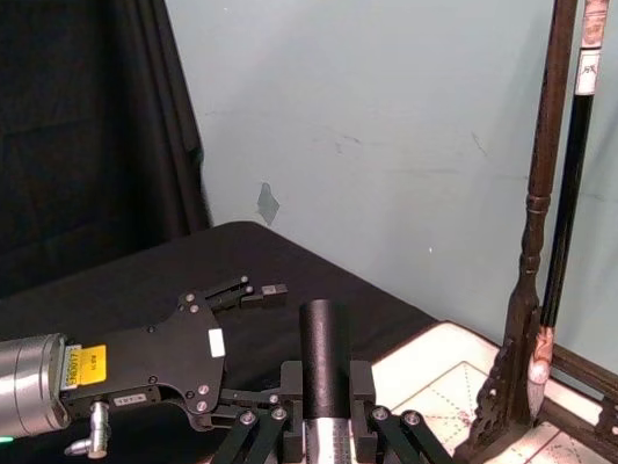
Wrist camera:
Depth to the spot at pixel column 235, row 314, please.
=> The range from the camera to the spot at pixel column 235, row 314 is 21.5 inches.
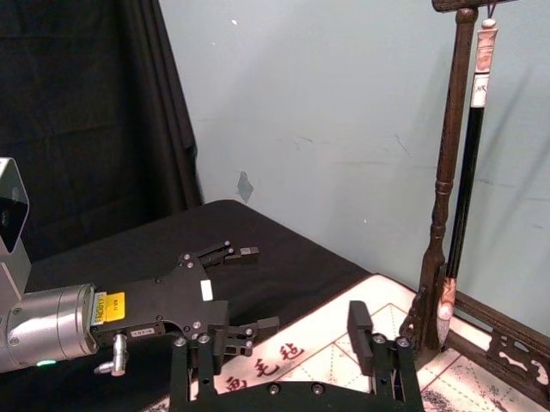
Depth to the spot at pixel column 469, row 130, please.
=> The range from the camera to the spot at pixel column 469, row 130 is 8.6 inches.
